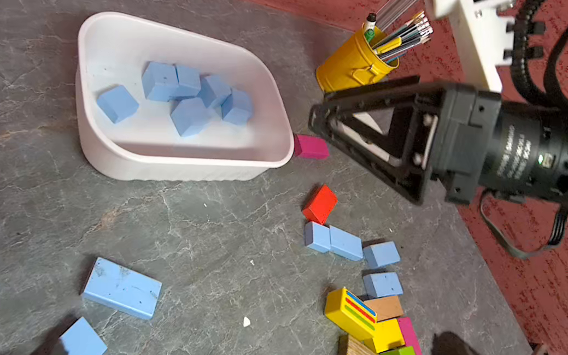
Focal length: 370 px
Q: Compute the depth of the spot at 59,134 in camera coordinates. I need it in inches. Reply in plain English.
A: The camera is 13.1 inches from the spot at 59,134.
Q: what is distance between the spot at 74,246 and the spot at 59,134
I need it in inches. Reply in plain English.
A: I get 4.1 inches.
Q: I want to know how far the spot at 386,38 is from the spot at 279,149. I need it in inches. Reply in plain English.
A: Roughly 12.7 inches.
Q: Camera-to-spot at 279,149 range (inches)? Reply in plain English.
A: The camera is 17.9 inches from the spot at 279,149.
Q: checking depth order, the spot at 31,113 or the spot at 566,117 nearer the camera? Reply in plain English.
A: Looks like the spot at 566,117.
Q: How distant is the spot at 566,117 from the spot at 167,151 (inches)? Reply in plain English.
A: ~13.5 inches
Q: Tell me the distance from the camera to the spot at 167,151. I need it in inches. Reply in plain English.
A: That's 15.8 inches.
Q: Give me the range from the camera to the spot at 74,246. I need it in inches. Reply in plain English.
A: Around 12.0 inches.
